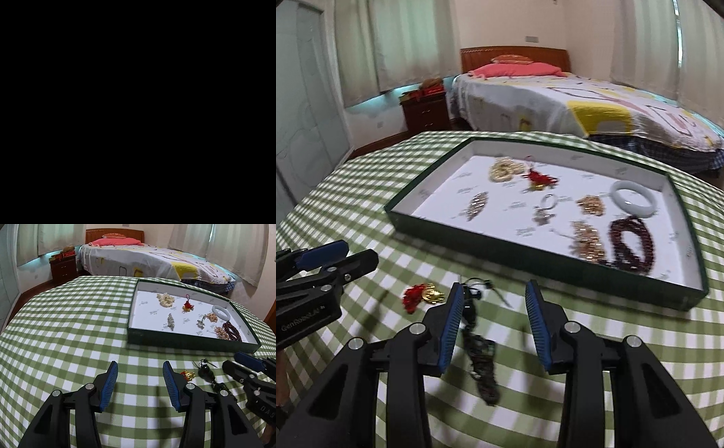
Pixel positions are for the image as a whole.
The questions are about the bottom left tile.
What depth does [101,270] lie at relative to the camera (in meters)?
1.008

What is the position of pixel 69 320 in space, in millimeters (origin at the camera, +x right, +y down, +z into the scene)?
(-144, -32, 214)

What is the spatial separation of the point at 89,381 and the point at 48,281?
2407 millimetres

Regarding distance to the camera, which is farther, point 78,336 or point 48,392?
point 78,336

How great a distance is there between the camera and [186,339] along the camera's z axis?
0.551ft

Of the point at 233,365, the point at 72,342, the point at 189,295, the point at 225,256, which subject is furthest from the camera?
the point at 225,256

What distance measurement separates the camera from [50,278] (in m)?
1.543

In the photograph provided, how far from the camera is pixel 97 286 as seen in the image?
331mm

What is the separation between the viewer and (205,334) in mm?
218

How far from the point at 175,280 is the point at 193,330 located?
322 millimetres

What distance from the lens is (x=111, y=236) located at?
4.736 feet

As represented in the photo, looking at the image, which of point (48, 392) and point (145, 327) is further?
point (145, 327)

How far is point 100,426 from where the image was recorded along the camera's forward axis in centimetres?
9.8

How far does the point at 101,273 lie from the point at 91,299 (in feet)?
3.178

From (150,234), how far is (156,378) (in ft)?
9.495

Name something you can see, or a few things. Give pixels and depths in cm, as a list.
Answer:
- green-checked tabletop (61, 326): 20.0 cm

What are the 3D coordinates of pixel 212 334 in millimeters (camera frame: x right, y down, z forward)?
(163, -2, 220)

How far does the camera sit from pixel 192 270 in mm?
514
